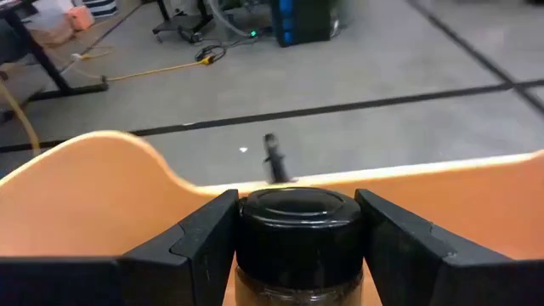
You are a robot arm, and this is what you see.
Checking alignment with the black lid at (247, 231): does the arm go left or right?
left
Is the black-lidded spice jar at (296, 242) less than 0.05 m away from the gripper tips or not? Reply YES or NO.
YES
